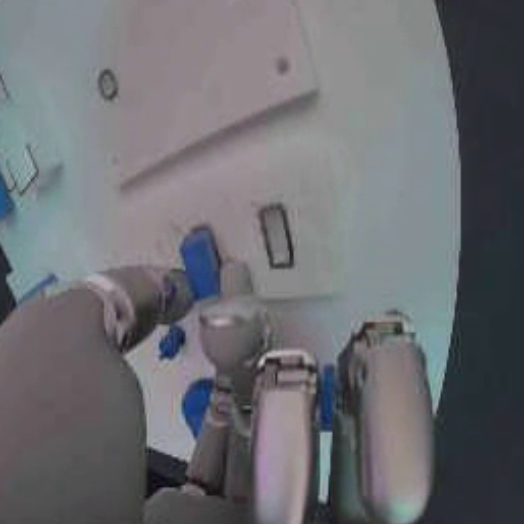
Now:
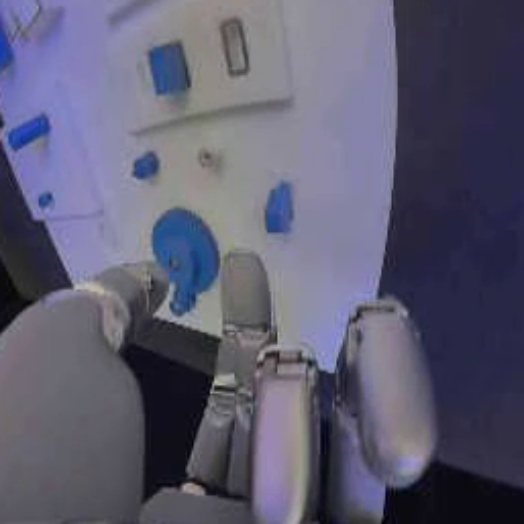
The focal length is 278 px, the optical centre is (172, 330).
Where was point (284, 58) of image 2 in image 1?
[336, 248]
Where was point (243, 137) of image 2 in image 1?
[284, 324]
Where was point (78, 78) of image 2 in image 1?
[88, 244]
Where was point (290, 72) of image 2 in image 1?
[341, 261]
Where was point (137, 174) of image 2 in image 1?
[164, 356]
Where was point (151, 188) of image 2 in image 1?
[178, 359]
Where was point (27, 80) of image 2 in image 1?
[31, 234]
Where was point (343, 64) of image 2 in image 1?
[402, 249]
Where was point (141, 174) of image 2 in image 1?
[169, 356]
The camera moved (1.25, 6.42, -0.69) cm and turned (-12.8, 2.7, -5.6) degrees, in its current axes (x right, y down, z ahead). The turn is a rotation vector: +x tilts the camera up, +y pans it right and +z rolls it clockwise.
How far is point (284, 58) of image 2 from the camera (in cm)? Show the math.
Same point in image 1: (336, 248)
Lens distortion: too large to triangulate
Depth by eye ≈ 10.6 cm
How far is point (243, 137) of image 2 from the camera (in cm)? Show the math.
Same point in image 1: (284, 324)
Lens distortion: too large to triangulate
Depth by eye ≈ 15.0 cm
